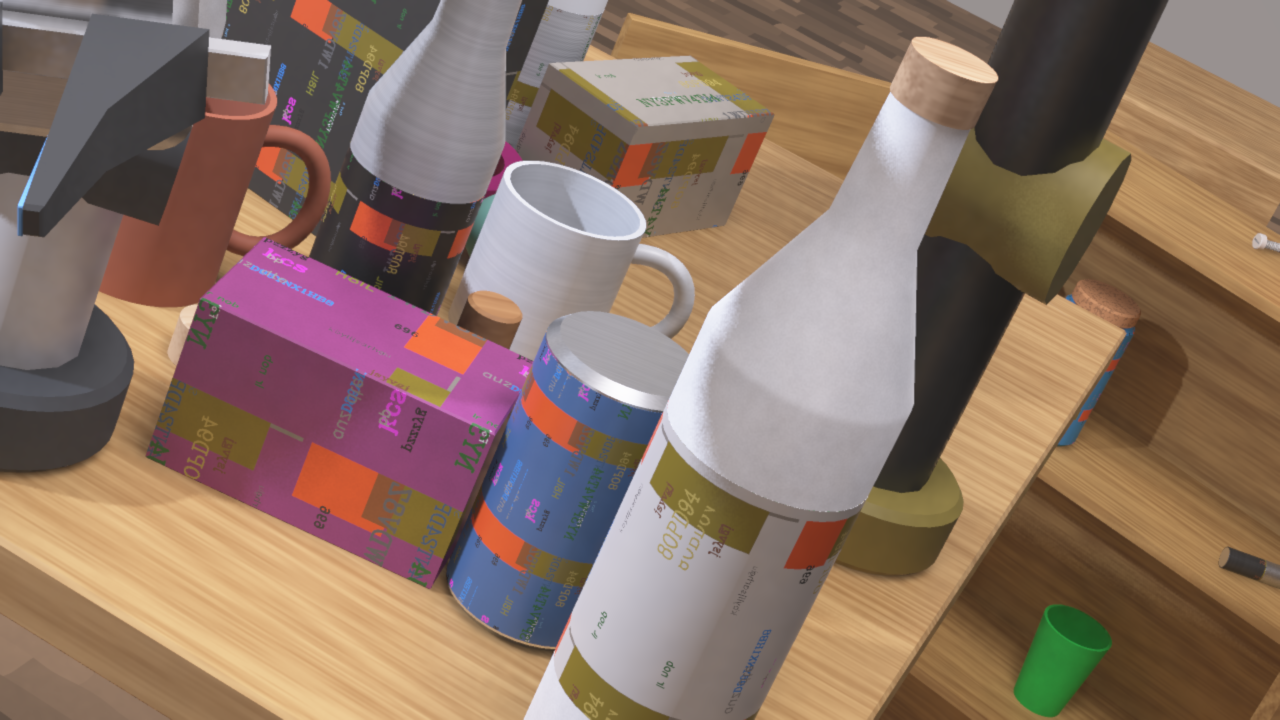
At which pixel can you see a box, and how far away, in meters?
(337, 409), 0.930 meters

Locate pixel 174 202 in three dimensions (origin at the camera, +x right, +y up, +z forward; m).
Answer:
(-0.200, 0.068, 1.036)

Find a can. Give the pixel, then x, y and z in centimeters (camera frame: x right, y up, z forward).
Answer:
(561, 474), at (-2.9, -4.3, 90.6)

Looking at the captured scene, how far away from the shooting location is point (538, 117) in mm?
1302

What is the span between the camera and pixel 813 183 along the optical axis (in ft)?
4.95

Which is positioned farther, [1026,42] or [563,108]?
[563,108]

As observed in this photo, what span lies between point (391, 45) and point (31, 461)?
31.2cm

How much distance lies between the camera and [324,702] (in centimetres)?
86.5

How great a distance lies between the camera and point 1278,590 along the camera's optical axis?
2230 millimetres

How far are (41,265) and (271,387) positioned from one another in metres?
0.10

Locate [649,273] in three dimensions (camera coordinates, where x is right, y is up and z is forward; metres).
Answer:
(0.005, 0.046, 1.295)

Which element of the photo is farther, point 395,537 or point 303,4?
point 303,4

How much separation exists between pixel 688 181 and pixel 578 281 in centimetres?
22.9

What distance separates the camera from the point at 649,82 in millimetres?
1325

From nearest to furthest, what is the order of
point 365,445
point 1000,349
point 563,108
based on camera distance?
point 365,445, point 563,108, point 1000,349

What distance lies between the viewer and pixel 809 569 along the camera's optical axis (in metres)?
0.82

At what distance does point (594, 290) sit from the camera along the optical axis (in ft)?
3.70

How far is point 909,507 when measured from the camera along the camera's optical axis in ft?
3.59

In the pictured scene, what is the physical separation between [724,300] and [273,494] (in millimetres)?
234
